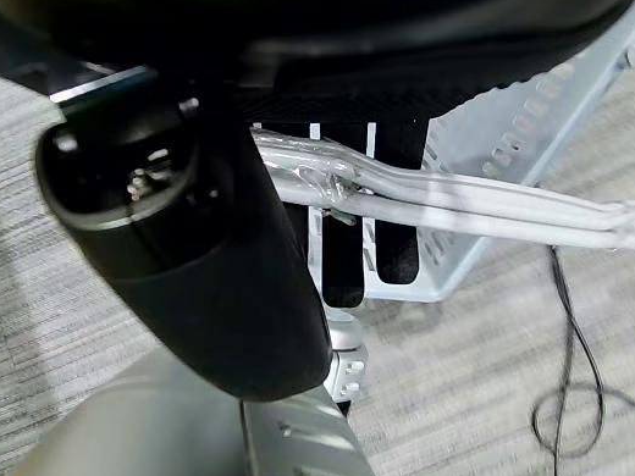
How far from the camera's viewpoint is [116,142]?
0.169 ft

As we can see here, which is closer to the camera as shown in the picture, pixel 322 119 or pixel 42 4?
pixel 42 4

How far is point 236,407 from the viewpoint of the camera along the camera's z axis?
12.3 centimetres

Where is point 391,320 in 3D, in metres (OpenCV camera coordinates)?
(0.126, 0.141, 0.626)

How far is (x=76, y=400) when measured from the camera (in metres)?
0.65

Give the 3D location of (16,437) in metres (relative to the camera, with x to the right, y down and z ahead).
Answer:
(-0.535, 0.355, 0.647)

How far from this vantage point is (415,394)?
1.996ft

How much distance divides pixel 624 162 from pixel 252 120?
2.578 ft

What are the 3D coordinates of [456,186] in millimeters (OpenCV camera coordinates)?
(39, -15, 104)

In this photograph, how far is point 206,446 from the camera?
108mm

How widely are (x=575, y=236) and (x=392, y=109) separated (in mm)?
62

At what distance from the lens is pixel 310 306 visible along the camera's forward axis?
0.08 meters

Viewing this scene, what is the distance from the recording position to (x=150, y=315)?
6.2 centimetres

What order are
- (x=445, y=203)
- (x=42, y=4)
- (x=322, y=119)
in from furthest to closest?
1. (x=445, y=203)
2. (x=322, y=119)
3. (x=42, y=4)

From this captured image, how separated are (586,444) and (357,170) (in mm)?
728

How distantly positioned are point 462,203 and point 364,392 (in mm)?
577

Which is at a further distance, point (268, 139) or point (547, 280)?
point (547, 280)

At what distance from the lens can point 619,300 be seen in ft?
1.98

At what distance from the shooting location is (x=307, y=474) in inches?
4.25

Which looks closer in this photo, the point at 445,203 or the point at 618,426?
the point at 445,203

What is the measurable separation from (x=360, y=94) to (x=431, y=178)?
49 mm

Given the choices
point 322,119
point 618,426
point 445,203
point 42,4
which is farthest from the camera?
point 618,426

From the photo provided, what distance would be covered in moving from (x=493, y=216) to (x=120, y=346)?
27.90 inches
